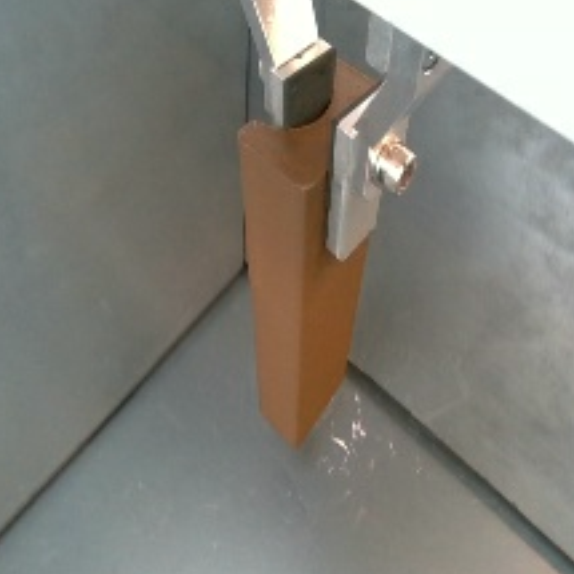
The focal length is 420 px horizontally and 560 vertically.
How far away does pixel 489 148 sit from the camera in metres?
0.265

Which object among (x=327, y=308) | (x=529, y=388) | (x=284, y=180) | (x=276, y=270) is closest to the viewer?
(x=284, y=180)

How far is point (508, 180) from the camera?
260 millimetres

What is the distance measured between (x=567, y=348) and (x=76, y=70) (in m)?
0.339

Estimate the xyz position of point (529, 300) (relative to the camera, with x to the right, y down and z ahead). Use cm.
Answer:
(15.0, 0.6, 25.3)

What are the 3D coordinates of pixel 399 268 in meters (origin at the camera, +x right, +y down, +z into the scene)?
(0.079, -0.010, 0.291)

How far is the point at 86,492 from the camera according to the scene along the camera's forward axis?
274 mm

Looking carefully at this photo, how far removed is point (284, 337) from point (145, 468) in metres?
0.153

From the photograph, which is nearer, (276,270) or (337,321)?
(276,270)

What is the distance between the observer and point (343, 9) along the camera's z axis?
315 millimetres

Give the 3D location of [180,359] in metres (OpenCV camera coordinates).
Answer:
(-0.081, 0.041, 0.321)

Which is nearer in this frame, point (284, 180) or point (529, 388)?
point (284, 180)

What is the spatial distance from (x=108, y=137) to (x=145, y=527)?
0.647 ft

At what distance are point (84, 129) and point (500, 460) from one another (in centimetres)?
31.7

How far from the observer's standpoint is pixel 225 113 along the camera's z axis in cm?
34.2

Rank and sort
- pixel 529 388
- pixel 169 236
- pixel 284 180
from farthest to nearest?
pixel 169 236 → pixel 529 388 → pixel 284 180

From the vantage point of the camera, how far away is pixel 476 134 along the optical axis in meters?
0.269

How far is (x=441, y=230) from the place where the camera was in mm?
278

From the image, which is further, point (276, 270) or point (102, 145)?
point (102, 145)

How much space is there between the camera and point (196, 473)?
279 mm

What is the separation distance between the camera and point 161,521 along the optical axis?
0.871 ft

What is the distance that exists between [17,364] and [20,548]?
0.085 m

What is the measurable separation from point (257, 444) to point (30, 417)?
0.146 metres
